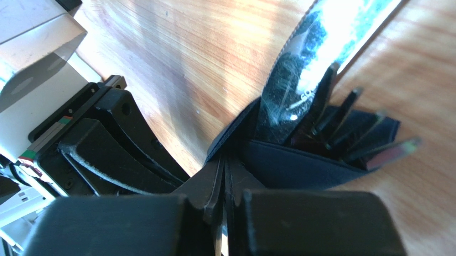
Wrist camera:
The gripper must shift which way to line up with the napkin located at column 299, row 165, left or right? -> Right, no doubt.
